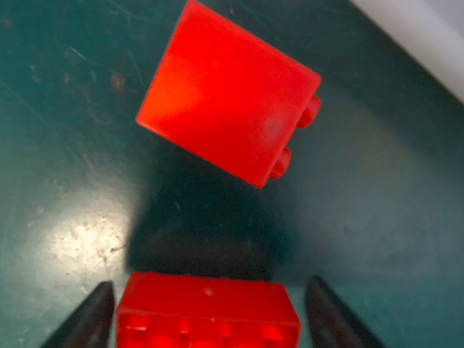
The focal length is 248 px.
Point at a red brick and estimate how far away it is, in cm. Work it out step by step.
Location: (208, 333)
Opposite edges: (115, 331), (300, 331)
Size in the image = 300 - 115 = 185 px
Physical size: about 6.3 cm
Depth = focal length * physical size / size in the image = 248 * 6.3 / 185 = 8.4 cm
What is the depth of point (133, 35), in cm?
9.3
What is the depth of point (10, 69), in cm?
9.4
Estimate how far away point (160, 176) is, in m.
0.10
